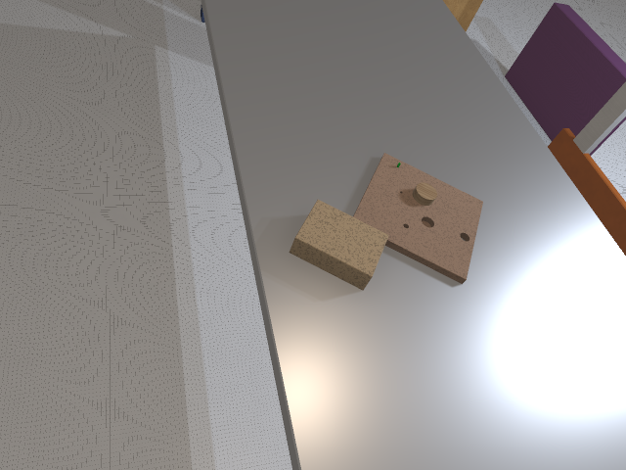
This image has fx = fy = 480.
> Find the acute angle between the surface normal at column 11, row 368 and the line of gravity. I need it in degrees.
0°.
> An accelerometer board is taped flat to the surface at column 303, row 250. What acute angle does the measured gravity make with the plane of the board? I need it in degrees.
0°.
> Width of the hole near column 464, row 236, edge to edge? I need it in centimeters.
1.8 cm.
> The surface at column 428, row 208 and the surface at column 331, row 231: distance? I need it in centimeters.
22.0 cm.
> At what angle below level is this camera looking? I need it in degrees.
49°.
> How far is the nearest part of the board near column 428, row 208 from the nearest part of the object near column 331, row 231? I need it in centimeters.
1.3 cm.
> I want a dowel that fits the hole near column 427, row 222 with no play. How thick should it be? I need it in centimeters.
2.3 cm.
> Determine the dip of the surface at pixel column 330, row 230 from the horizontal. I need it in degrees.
0°.
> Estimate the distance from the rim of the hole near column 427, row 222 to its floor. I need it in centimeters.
1.1 cm.
